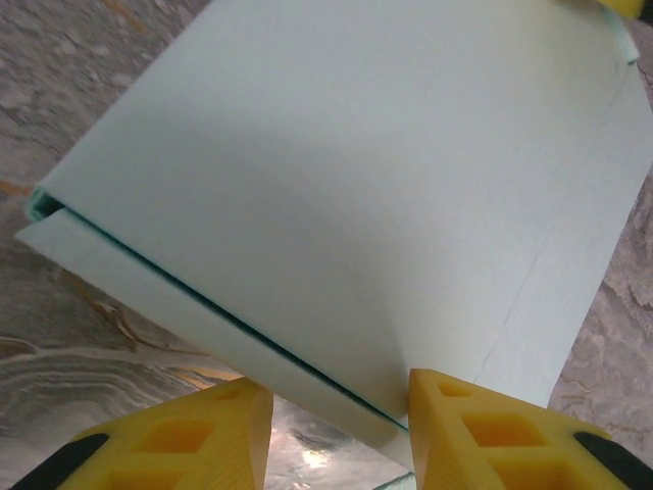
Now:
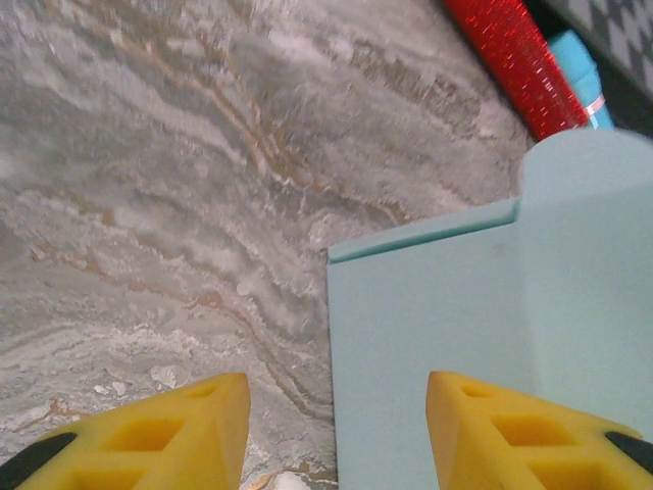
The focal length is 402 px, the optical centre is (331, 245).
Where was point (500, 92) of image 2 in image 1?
out of view
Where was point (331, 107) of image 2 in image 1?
out of view
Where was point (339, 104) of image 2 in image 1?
out of view
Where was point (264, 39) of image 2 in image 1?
out of view
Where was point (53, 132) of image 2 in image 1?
out of view
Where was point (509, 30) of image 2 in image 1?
out of view
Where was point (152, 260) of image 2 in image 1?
out of view
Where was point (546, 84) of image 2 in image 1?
out of view
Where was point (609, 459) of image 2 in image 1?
on the gripper
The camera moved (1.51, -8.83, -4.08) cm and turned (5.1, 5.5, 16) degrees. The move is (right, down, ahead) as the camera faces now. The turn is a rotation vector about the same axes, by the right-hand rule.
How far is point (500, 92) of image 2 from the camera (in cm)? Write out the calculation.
Match in image 1: out of view, so can't triangulate
Depth ~ 32.6 cm
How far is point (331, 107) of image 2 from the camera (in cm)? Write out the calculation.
Match in image 1: out of view, so can't triangulate
Depth ~ 22.3 cm
